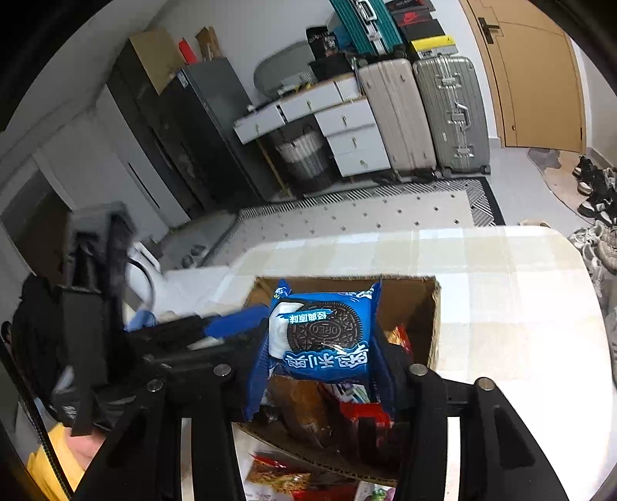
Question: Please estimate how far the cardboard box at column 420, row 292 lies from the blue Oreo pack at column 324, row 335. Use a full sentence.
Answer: The actual distance between the cardboard box at column 420, row 292 and the blue Oreo pack at column 324, row 335 is close to 12.9 centimetres.

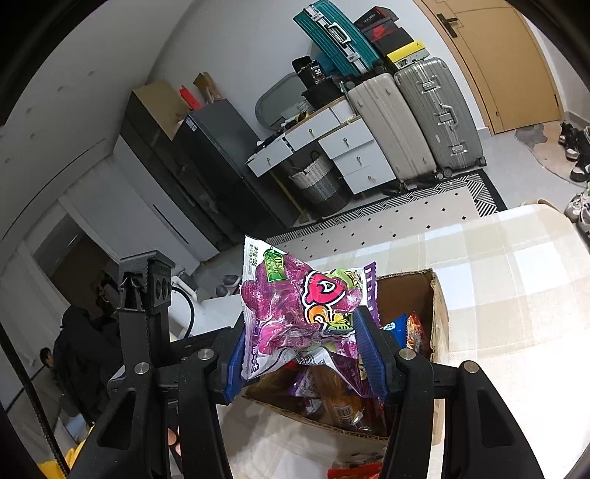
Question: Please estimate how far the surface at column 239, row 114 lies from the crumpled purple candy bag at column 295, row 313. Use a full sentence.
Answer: The actual distance between the surface at column 239, row 114 and the crumpled purple candy bag at column 295, row 313 is close to 255.0 centimetres.

